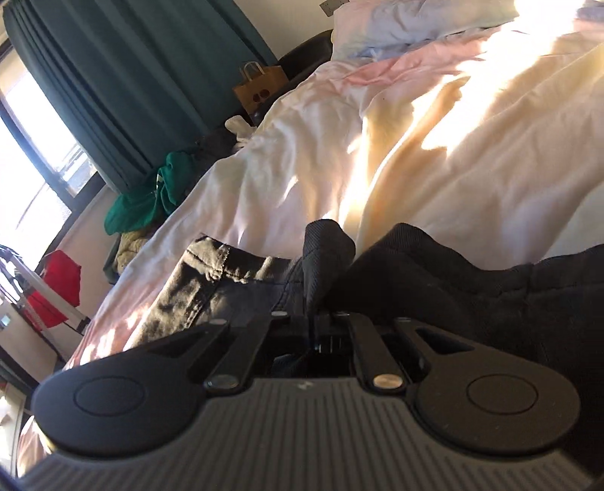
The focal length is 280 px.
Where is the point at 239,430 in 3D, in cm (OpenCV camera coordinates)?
(-1.3, 3.8, 4.3)

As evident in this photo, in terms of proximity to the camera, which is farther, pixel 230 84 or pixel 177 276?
pixel 230 84

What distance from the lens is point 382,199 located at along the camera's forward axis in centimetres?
21.8

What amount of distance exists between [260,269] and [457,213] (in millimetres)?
165

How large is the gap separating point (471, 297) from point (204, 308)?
215 millimetres

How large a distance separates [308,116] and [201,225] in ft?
0.812

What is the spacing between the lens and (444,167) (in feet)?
0.672

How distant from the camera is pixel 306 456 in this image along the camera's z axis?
3.8 cm

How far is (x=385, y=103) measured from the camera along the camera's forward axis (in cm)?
33.8

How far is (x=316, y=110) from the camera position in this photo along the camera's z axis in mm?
452

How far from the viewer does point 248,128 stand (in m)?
1.181

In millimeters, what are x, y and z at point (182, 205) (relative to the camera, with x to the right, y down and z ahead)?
(-210, -49, 441)

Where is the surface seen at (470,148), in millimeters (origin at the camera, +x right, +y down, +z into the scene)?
(136, -72, 198)

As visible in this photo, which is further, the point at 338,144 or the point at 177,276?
the point at 338,144

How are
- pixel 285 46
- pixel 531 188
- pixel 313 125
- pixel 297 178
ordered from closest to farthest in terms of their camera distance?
1. pixel 531 188
2. pixel 297 178
3. pixel 313 125
4. pixel 285 46

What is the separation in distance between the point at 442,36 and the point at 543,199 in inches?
20.48

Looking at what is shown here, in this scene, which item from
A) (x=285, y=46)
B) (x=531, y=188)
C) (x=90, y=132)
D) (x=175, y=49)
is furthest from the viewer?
(x=285, y=46)

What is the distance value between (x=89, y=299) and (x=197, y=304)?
1535 mm

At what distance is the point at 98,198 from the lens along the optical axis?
125.3cm

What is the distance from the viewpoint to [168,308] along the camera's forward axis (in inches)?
10.00

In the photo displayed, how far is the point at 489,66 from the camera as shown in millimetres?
261

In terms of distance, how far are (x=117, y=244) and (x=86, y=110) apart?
0.748 metres

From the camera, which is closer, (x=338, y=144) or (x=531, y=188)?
(x=531, y=188)
